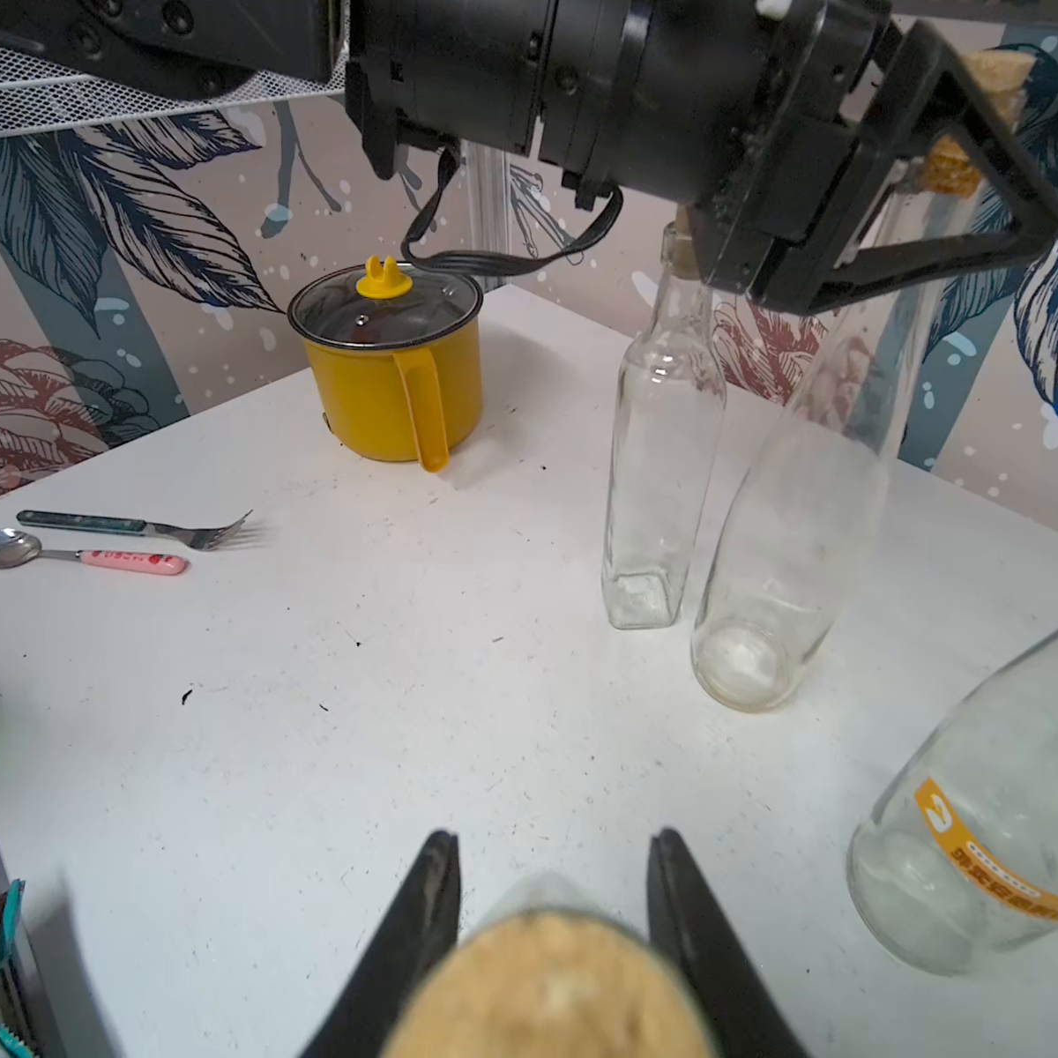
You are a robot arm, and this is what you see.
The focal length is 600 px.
Question: I'd like to know the width of the yellow pot. I need it in centimetres.
Answer: Probably around 14.6 cm.

Question: Depth comparison between the fork and the orange label: which is farther?
Answer: Farther: the fork

Question: How far is the yellow pot located at (x=391, y=332) to the fork located at (x=126, y=526)? I need it in centimetres.
Answer: Close to 27.2 cm.

